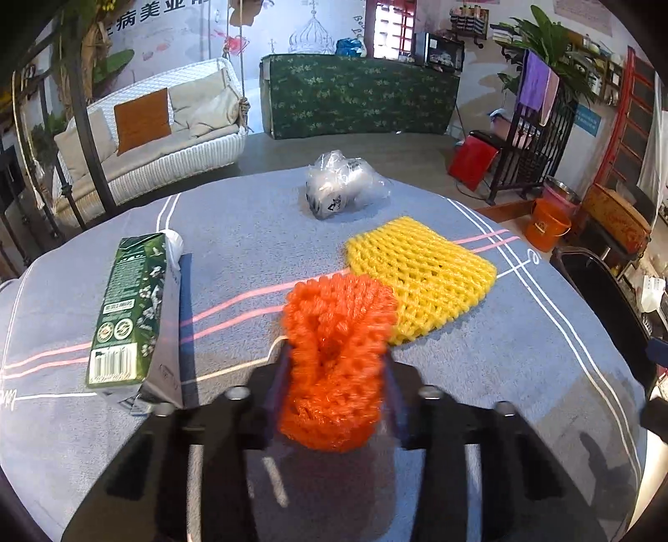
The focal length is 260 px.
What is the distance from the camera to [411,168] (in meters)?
1.481

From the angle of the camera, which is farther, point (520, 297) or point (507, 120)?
point (507, 120)

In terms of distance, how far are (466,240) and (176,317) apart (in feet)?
0.794

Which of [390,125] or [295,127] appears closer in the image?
[295,127]

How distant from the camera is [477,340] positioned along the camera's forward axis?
0.496 ft

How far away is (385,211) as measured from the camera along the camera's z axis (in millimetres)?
233

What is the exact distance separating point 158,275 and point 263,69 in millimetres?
2170

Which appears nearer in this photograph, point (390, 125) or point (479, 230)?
point (479, 230)

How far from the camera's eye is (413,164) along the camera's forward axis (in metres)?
1.522

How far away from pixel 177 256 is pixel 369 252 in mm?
143

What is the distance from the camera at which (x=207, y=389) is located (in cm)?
12.4

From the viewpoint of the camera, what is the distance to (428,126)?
209.8 cm

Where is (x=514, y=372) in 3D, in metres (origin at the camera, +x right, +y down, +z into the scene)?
(0.119, 0.062, 0.133)

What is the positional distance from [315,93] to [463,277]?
2025mm

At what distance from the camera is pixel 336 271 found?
0.183 m

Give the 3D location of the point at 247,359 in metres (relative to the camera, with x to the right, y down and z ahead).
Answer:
(-0.052, 0.046, 0.139)

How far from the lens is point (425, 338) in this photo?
0.501ft
